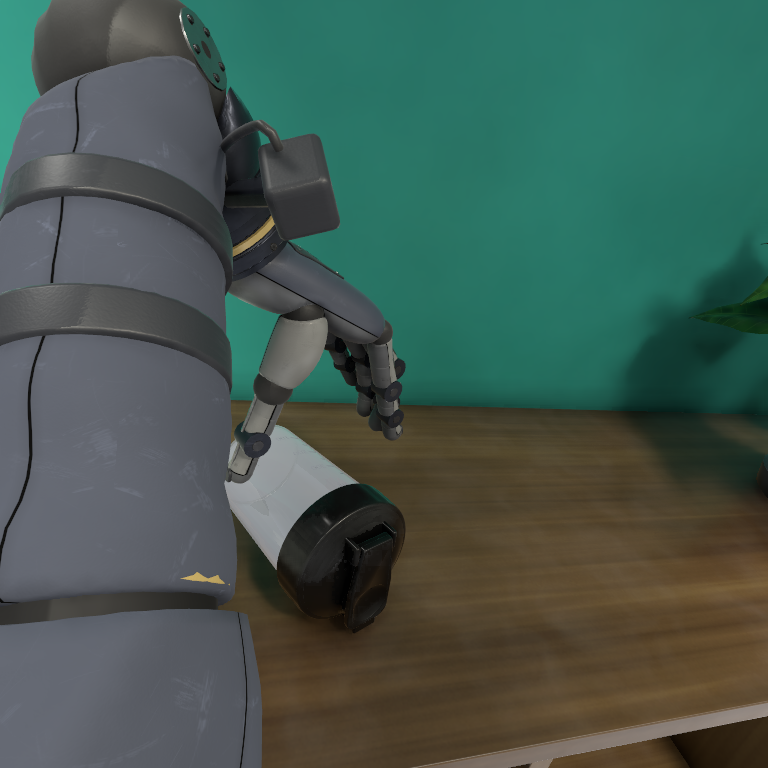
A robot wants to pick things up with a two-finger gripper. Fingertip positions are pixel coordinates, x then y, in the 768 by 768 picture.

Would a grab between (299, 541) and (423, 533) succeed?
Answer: No

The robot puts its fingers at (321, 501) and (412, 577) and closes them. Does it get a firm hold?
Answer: Yes

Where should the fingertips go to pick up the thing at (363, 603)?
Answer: [[290, 522], [404, 568]]

